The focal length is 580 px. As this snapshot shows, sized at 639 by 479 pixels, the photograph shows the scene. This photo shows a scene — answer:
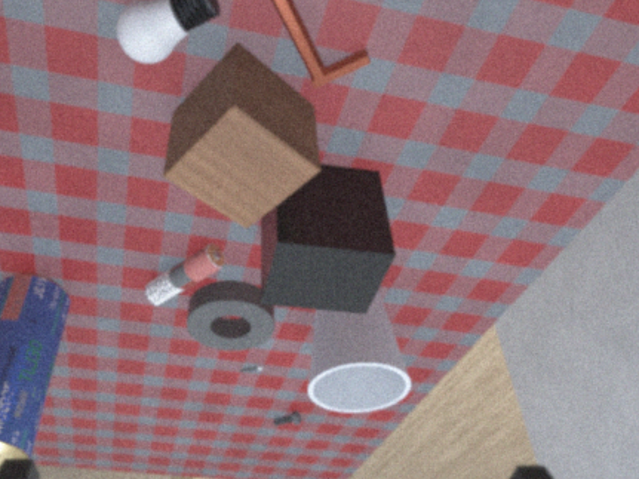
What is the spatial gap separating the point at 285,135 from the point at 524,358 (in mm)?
821

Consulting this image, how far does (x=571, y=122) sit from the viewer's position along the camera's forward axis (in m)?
0.344

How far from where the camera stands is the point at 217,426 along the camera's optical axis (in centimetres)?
60.4

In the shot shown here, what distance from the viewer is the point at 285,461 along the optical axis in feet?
2.245

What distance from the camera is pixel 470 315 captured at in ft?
1.566

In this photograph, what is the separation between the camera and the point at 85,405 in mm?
555

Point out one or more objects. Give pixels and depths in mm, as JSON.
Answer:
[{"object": "cup", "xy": [356, 349], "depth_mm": 384}, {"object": "bulb", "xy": [165, 21], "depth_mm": 257}, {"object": "battery", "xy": [186, 275], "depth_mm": 392}, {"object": "can", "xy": [8, 375], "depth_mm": 344}, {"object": "block", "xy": [328, 242], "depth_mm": 307}, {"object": "hex key", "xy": [295, 20], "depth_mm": 278}]

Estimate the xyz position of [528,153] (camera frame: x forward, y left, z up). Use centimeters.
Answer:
(35.8, -12.1, 4.9)

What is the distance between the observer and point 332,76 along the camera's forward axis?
11.85 inches

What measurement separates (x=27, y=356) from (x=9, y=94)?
168mm

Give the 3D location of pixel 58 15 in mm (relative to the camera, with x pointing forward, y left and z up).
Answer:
(272, 125, 107)

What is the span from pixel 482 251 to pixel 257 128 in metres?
0.220

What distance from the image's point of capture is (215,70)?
0.965ft

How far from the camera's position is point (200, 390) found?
0.545 metres

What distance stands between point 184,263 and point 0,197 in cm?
12.4
